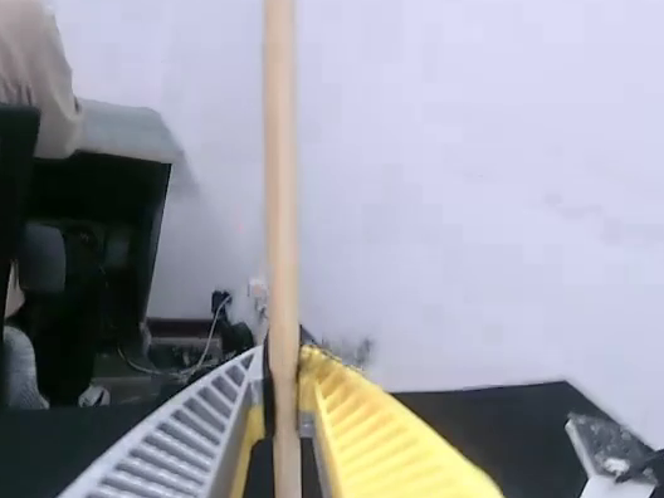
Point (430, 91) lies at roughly 929 millimeters from the camera.
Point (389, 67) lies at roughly 1010 millimeters from the camera.
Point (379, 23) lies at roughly 1031 millimeters from the camera.
